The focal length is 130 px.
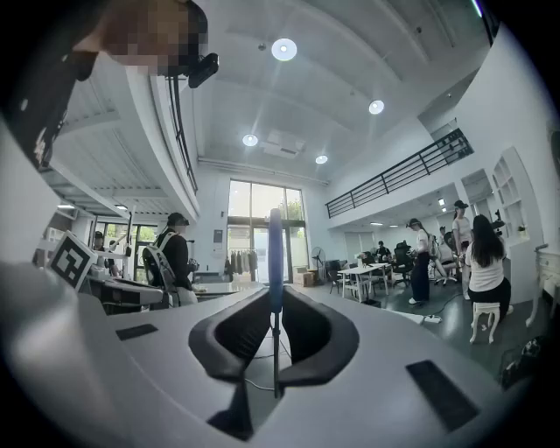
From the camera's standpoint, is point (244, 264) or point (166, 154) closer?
point (166, 154)

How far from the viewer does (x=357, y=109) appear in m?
3.206

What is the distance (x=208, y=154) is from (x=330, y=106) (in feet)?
15.876

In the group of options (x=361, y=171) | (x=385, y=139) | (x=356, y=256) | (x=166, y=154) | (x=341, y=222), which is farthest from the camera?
(x=341, y=222)

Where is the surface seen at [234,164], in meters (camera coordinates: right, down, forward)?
(-1.707, -2.183, 4.802)

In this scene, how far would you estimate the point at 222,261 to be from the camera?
160.96 inches

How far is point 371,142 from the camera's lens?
4.147m

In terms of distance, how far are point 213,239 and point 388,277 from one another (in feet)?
19.164

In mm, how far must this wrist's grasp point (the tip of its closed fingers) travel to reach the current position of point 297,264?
5663

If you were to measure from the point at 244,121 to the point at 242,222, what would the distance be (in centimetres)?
357.9

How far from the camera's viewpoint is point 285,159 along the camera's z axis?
554.7 cm

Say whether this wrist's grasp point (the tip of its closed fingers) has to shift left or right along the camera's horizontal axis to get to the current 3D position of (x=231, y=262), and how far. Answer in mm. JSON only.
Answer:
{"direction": "left", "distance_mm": 1539}

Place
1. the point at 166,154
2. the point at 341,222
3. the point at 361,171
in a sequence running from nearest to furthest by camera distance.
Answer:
the point at 166,154 → the point at 361,171 → the point at 341,222

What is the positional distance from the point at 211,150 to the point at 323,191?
18.505 ft

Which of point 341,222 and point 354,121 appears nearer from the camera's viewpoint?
point 354,121

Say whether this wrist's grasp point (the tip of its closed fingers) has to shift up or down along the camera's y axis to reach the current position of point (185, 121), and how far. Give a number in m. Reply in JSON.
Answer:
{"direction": "up", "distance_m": 2.580}

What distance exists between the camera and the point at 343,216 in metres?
5.399

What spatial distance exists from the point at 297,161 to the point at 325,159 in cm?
132.5

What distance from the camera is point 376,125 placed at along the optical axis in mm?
3628

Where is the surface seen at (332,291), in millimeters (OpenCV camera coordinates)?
(1563, 2050, 3363)

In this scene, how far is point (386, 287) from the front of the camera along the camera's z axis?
2365 millimetres

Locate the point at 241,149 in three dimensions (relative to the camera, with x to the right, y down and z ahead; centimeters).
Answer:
(-145.1, -283.6, 475.9)

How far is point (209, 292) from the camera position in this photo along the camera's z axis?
1438 mm

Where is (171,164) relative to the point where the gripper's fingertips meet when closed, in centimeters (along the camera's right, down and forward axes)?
(-171.6, -96.1, 156.6)

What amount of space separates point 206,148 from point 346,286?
6291mm

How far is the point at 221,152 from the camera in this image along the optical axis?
479.7cm

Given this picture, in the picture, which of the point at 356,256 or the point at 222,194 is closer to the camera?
the point at 356,256
